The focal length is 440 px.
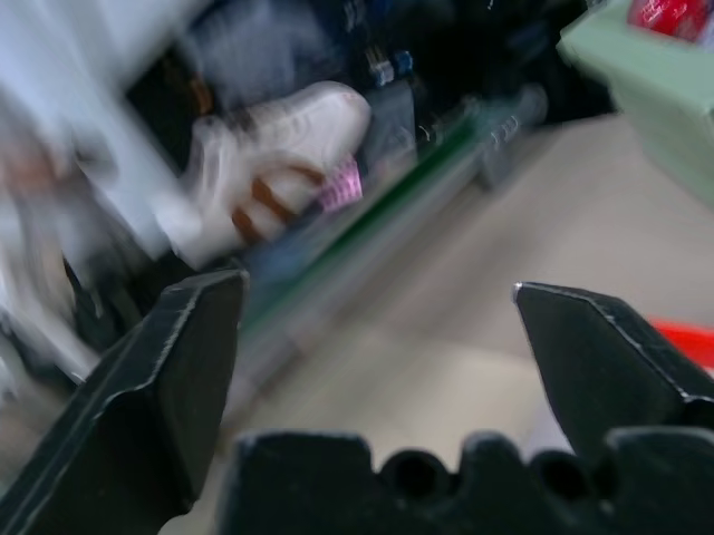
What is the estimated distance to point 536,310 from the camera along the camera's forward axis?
99 mm

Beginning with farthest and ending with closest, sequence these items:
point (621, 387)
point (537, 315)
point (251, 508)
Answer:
point (537, 315) > point (621, 387) > point (251, 508)

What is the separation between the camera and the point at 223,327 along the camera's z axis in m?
0.085

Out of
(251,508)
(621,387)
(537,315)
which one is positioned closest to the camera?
(251,508)

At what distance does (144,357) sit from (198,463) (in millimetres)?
21

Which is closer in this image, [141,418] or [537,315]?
[141,418]

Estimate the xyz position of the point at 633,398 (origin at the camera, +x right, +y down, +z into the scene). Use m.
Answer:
(0.043, 0.020, 0.067)

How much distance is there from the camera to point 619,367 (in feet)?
0.228

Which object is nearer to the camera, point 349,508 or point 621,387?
point 349,508

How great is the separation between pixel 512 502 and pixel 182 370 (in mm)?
48

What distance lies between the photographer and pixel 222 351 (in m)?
0.084

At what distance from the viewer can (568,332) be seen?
8.4 centimetres

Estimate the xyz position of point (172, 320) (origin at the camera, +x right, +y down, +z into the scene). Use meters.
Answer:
(-0.029, 0.008, 0.069)

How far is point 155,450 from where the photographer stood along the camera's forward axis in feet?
0.210

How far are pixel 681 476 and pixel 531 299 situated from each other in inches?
2.15

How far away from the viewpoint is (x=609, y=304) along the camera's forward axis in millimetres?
77

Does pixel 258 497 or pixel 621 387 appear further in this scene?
pixel 621 387

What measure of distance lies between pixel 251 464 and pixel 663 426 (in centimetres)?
5.7

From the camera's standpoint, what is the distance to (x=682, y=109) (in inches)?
9.06

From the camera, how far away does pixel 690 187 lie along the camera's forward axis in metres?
0.350

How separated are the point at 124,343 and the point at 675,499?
74mm

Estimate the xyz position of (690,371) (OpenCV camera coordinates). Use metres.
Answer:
(0.049, 0.015, 0.063)
